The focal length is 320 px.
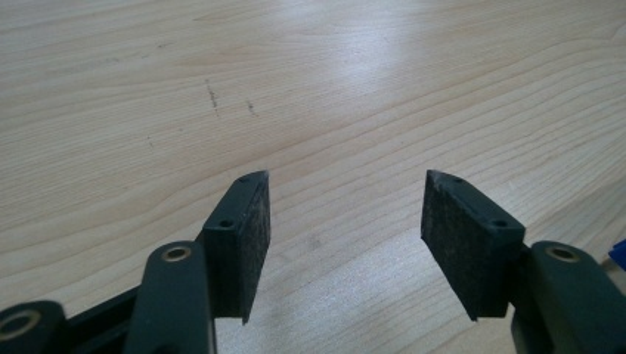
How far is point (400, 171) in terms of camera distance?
178 mm

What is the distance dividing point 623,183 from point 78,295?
11.00 inches

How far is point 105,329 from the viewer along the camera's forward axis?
2.39 inches

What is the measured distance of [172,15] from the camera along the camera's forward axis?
0.873ft

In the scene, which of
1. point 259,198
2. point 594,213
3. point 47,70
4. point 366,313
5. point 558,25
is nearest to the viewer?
point 259,198

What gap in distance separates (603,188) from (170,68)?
278 millimetres

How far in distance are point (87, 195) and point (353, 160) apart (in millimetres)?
144

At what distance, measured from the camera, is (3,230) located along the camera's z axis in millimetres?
155

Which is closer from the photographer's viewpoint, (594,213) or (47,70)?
(594,213)

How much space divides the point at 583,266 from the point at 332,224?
10.7 cm

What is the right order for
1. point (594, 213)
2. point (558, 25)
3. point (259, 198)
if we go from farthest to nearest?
point (558, 25) > point (594, 213) > point (259, 198)

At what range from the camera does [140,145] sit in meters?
0.187

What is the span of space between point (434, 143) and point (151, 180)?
6.38 inches

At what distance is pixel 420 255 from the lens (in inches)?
5.94

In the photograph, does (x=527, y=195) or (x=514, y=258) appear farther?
(x=527, y=195)

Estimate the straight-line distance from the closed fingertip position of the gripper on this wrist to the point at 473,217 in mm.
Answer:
48

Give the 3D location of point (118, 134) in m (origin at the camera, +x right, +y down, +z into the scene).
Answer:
(-0.116, -0.025, 0.191)

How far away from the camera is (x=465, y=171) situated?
0.586ft

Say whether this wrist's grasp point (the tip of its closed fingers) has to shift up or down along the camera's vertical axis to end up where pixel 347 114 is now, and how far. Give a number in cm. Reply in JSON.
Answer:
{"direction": "up", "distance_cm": 4.7}

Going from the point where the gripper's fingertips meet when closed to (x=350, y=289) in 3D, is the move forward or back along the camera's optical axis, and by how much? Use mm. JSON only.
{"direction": "forward", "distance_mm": 28}

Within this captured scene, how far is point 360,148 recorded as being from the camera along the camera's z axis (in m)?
0.187

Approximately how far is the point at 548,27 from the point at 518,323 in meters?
0.291

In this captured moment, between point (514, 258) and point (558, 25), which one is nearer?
point (514, 258)

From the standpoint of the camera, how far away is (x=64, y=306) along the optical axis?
0.136 m

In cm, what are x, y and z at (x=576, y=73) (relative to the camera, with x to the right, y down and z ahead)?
(19.0, -7.5, 22.9)

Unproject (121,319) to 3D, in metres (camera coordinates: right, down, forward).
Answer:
(-0.037, 0.028, 0.062)

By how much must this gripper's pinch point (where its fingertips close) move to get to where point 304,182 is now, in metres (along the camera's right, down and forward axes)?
(-0.014, -0.005, 0.060)
